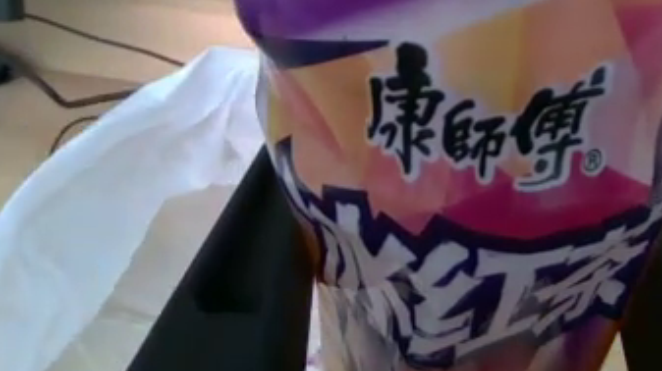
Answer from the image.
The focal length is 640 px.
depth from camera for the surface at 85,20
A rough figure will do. 61 centimetres.
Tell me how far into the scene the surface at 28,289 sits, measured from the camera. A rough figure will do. 25 centimetres.
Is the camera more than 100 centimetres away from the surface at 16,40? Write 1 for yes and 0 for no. 0
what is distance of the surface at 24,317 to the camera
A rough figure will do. 25 centimetres.
